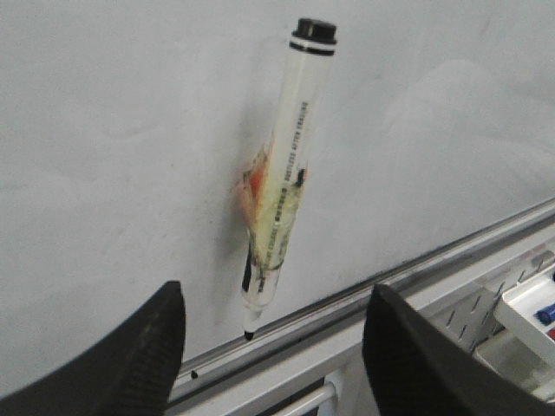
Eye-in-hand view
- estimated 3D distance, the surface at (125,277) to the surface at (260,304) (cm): 5.9
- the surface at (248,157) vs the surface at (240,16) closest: surface at (240,16)
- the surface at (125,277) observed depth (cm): 17.2
